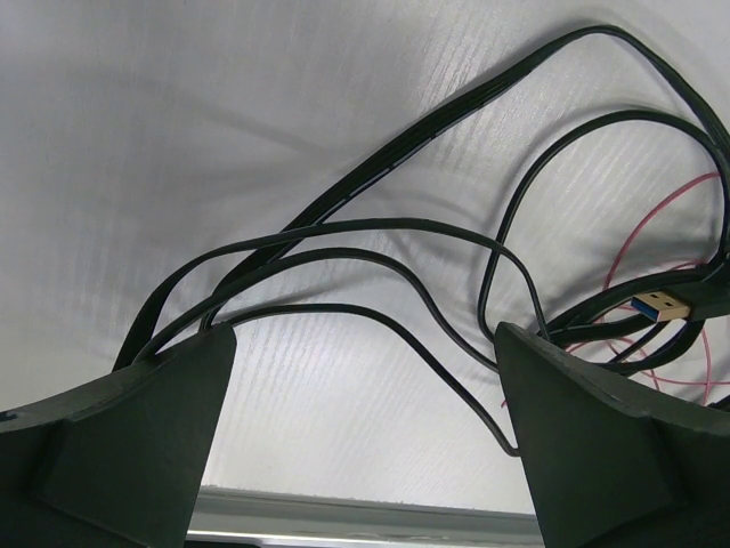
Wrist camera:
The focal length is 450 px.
Which is farther from the spot the photo was taken from, pixel (598, 481) or pixel (88, 37)?
Pixel (88, 37).
How far is pixel (66, 27) to pixel (91, 214)? Give it in metres.
About 0.050 m.
What is the Euclidean distance between pixel (408, 399) and pixel (598, 481)? Give it in metres.
About 0.121 m.
farther from camera: pixel (494, 170) or pixel (408, 399)?
Pixel (408, 399).
For my depth test, please say which of pixel (66, 27) and pixel (91, 214) is the farther object.
Pixel (91, 214).
